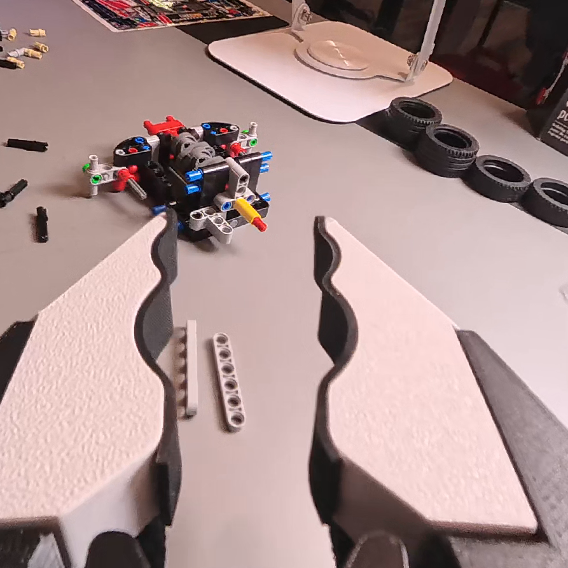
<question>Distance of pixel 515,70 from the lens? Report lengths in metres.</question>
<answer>I'd estimate 2.067 m.</answer>
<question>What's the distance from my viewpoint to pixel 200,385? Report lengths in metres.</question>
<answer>The camera is 0.217 m from pixel 200,385.</answer>
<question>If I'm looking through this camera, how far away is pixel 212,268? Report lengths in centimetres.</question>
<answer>Pixel 212,268 sits about 26.8 cm away.</answer>
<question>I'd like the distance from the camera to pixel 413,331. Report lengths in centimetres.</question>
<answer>The depth is 9.4 cm.</answer>
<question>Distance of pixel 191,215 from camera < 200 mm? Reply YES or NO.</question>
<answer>NO.</answer>
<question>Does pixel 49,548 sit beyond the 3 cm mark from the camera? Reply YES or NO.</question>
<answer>YES.</answer>
